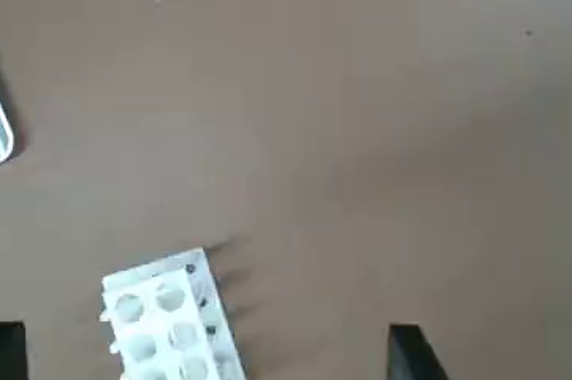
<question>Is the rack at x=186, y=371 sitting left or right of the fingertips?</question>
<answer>Left.</answer>
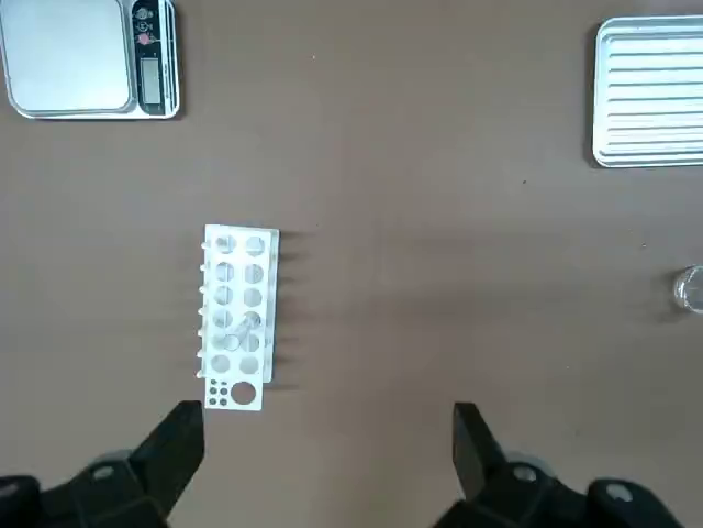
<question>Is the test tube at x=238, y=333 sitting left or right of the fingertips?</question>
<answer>Left.</answer>
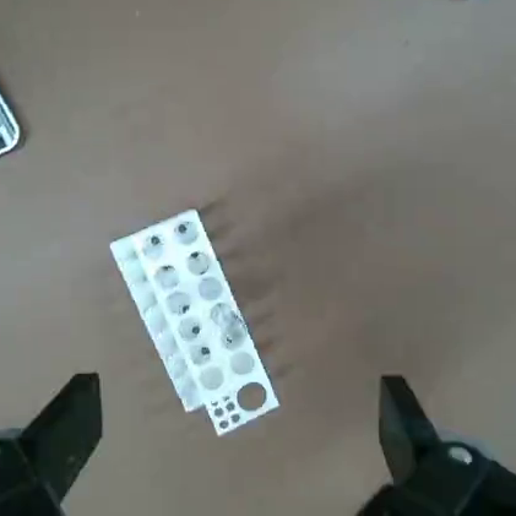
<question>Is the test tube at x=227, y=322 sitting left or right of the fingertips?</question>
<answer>Left.</answer>
